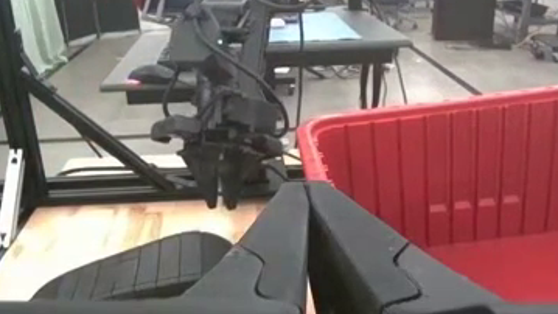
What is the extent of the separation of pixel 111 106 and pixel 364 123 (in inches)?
128.36

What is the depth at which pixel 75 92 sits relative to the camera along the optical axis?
3.90 metres

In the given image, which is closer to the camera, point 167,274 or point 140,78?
point 167,274

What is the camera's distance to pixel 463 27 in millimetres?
4761

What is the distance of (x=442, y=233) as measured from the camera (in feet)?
2.23

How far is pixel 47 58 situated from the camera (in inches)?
175.13

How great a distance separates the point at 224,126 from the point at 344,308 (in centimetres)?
53.8

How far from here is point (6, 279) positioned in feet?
2.19

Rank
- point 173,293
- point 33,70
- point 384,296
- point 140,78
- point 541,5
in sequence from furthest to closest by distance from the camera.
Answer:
point 541,5 > point 140,78 > point 33,70 > point 173,293 > point 384,296

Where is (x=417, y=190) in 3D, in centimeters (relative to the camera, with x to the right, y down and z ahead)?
(17.3, 4.1, 65.1)

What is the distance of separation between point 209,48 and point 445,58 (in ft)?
13.00

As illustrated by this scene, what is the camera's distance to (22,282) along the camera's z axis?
66.5 cm

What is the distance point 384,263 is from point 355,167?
565 millimetres

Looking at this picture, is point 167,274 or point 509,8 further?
point 509,8

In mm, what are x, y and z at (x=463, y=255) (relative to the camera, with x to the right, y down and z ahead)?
(235, 124, 667)

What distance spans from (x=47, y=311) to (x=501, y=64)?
4.35m

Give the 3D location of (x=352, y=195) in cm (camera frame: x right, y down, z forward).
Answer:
(9.0, 4.6, 64.5)

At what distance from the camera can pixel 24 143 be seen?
0.78 meters

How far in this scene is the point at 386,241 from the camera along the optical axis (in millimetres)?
78

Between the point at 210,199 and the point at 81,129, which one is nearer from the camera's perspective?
the point at 210,199

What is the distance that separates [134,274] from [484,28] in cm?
485.0

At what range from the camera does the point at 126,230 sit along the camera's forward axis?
2.517ft

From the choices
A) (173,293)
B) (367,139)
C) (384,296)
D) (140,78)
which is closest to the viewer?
(384,296)
